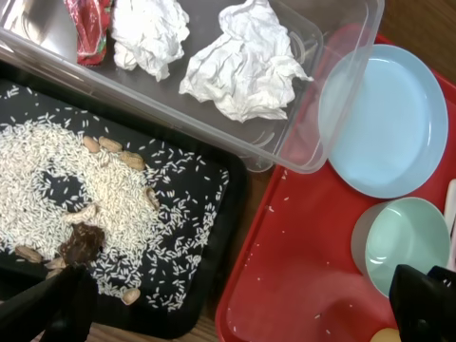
(1) Suppose a toy car drives from the red serving tray at 298,294 straight to the photo's right side. Does it have to cross the middle of the photo?
Solution: no
(2) To spot the pale blue plate at 388,152 near the end of an edge-to-edge sweep of the photo, should the sweep begin at the right or left edge?
Solution: left
(3) Which way, left or right, should a helper shove the red snack wrapper, as seen by the camera, so the gap between it and the gripper shrinks?
Solution: right
